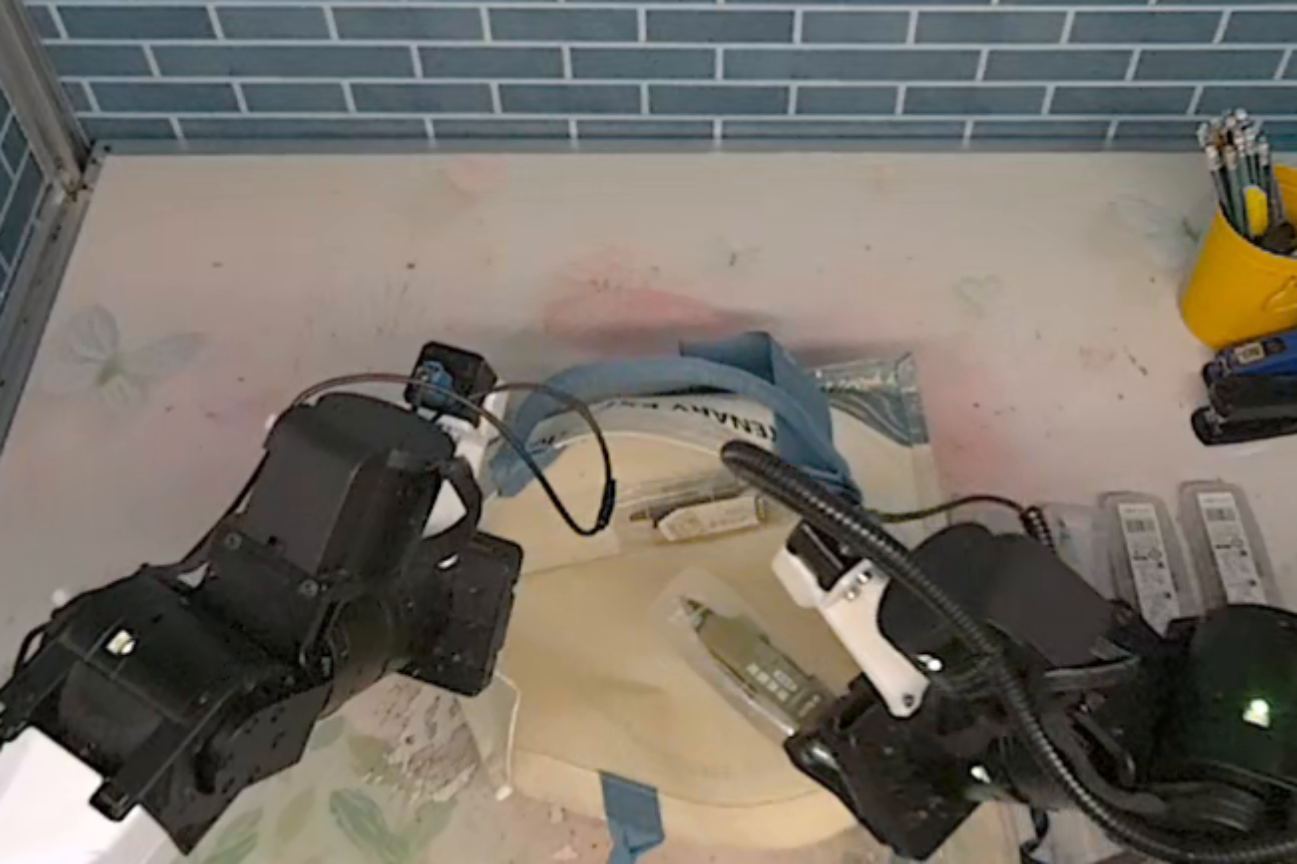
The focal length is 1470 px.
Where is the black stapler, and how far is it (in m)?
(1242, 406), 1.048 m
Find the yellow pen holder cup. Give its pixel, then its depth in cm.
(1238, 292), 104.6 cm
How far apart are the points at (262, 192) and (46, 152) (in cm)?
19.5
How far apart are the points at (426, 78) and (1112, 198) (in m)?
0.583
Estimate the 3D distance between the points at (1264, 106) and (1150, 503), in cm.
43.1
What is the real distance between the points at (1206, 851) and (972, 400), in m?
0.602
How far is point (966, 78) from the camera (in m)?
1.238
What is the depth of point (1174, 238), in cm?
118.9
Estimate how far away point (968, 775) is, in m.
0.605
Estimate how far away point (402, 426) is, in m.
0.577
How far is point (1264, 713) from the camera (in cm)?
49.8
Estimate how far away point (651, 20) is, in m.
1.187
